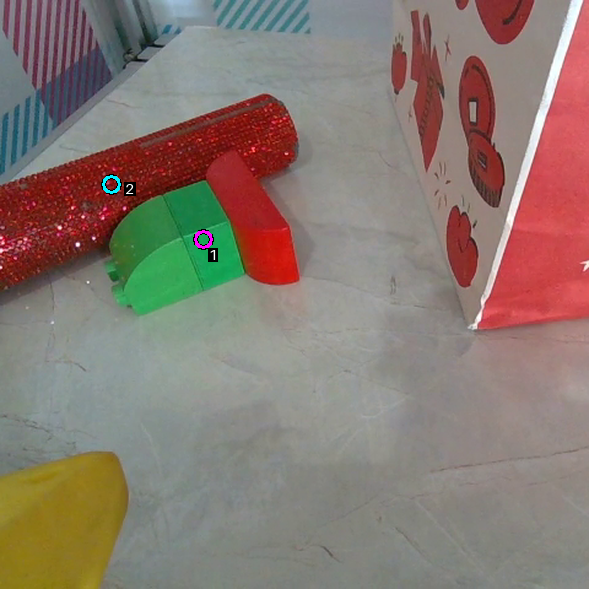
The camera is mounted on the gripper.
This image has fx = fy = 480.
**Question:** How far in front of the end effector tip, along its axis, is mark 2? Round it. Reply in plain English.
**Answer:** The forward offset of mark 2 from the gripper's fingertips along the gripper's pointing direction is 0.14 meters.

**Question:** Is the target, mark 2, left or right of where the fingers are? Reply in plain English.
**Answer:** Measured against the claw, mark 2 lies left.

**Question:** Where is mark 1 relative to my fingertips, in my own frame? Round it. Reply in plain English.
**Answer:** The TCP reaches mark 1 after a tool-frame translation of 0.06 meters to the left, 0.01 meters up and 0.11 meters forward.

